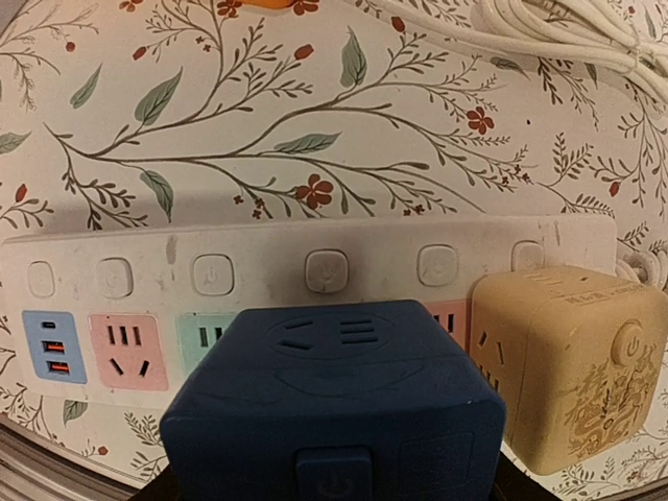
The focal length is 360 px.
Q1. farther from camera: pixel 167,259 than pixel 304,110? Yes or no?
A1. no

Q2. I need the actual distance from pixel 193,128 to pixel 161,249, not the on-screen one.
A2. around 6.1 cm

Q3. Checking: how far is pixel 600,154 from my camera right now?
A3. around 16.5 cm

Q4. Let me know how far beyond pixel 235,284 pixel 193,128 sits along the viewing direction.
A4. around 2.3 cm

Q5. the depth at pixel 50,272?
A5. around 11.8 cm

